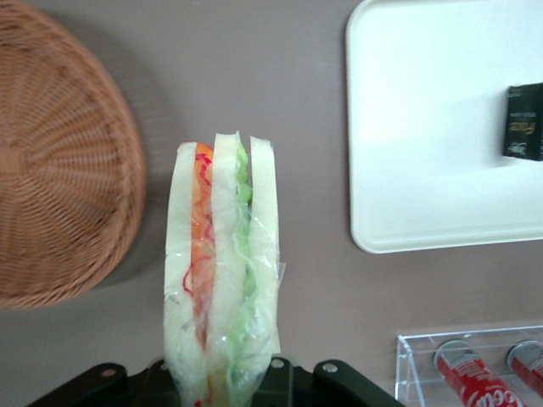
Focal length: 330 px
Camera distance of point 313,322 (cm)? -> The z-distance from the camera to point 313,322 is 41.0 cm.
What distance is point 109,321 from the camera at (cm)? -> Measured from the camera, point 109,321 is 40.3 cm away.
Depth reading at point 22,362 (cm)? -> Point 22,362 has a depth from the camera of 41.5 cm.
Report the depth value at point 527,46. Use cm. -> The camera sees point 527,46 at a depth of 33.3 cm.
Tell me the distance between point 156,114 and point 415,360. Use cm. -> Point 156,114 and point 415,360 sit about 43.5 cm from each other.
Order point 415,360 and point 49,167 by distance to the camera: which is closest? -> Of the two, point 415,360 and point 49,167, the one nearest the camera is point 49,167.
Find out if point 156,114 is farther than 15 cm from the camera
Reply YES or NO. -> YES.
